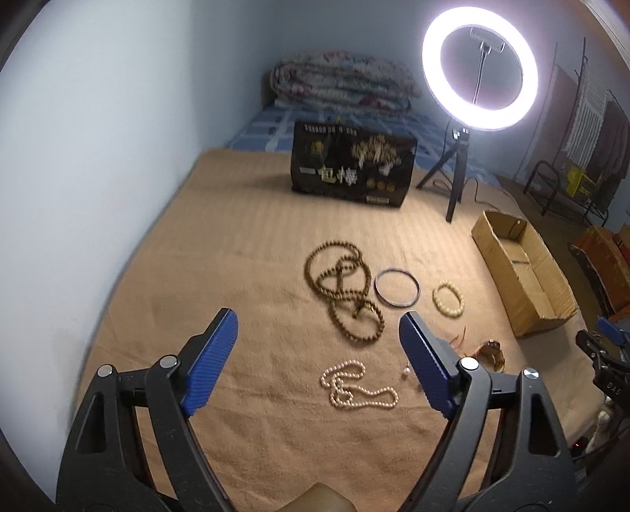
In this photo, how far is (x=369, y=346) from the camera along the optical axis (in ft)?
0.883

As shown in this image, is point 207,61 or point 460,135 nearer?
point 460,135

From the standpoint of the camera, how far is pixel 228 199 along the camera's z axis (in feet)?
1.457

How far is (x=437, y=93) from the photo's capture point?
0.348 m

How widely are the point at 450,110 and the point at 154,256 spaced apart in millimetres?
593

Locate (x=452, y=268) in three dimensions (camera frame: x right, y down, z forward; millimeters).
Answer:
(233, 35, 367)

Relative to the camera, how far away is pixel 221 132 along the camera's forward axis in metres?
0.649

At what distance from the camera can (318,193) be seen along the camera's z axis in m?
0.478

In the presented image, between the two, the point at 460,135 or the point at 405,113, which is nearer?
the point at 460,135

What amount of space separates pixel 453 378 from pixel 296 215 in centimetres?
39.0

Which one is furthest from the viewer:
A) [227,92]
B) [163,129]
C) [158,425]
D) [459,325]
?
[227,92]

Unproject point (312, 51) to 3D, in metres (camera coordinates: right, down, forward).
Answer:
(-0.015, -0.915, 0.857)

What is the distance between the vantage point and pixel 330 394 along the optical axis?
22.7cm

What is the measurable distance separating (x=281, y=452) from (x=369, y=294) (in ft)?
0.756

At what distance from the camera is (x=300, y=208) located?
0.445 m

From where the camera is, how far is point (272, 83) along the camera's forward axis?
0.925 meters

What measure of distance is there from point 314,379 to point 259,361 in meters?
0.064
